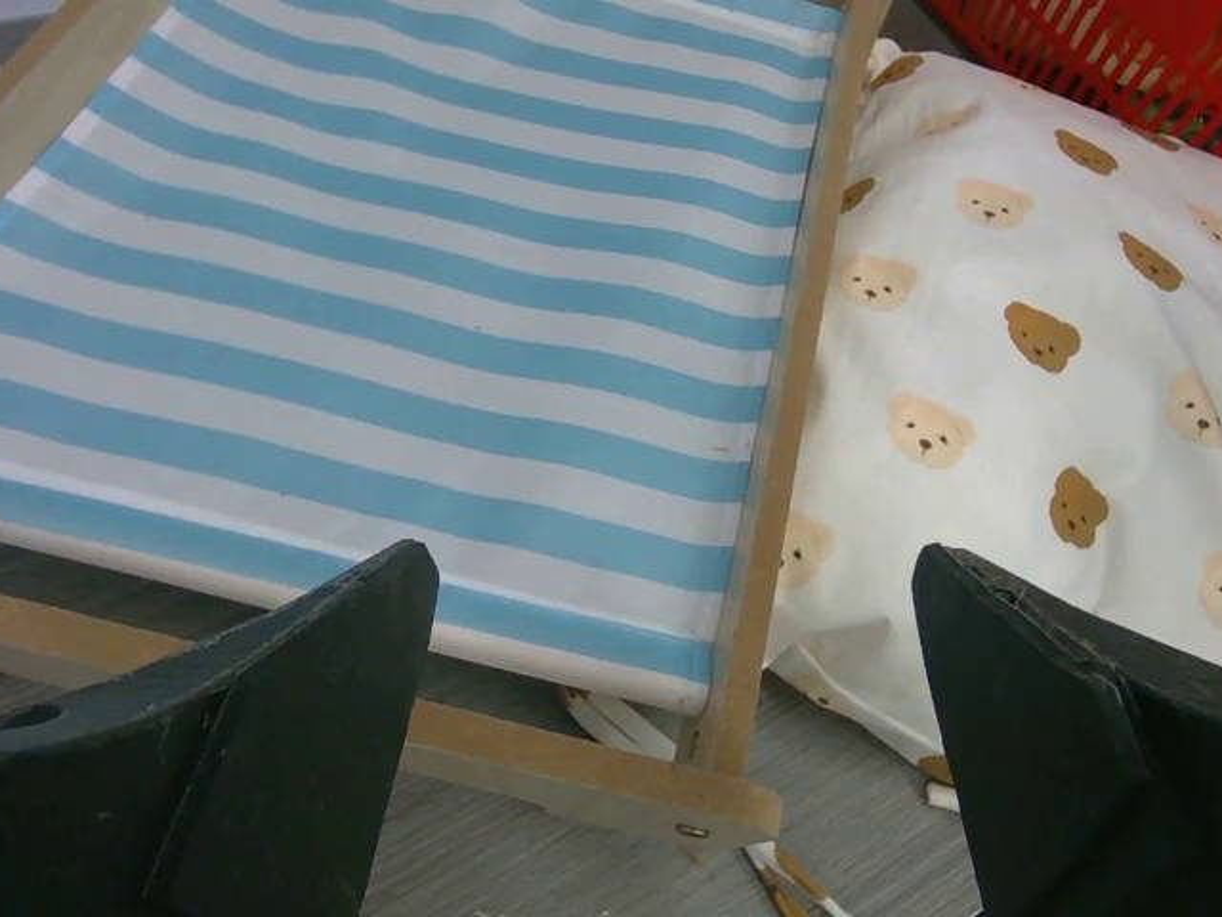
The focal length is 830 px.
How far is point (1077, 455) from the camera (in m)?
0.371
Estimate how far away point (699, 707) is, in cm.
29.4
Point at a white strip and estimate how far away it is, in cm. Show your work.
Position in the image: (165, 237)
Opposite edges: (11, 191), (762, 377)
Size in the image = √((762 - 11)² + (377 - 191)²) = 774 px
Actual size ≈ 33.7 cm
Distance = focal length × actual size / size in the image = 830 × 33.7 / 774 = 36.1 cm
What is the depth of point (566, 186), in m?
0.413
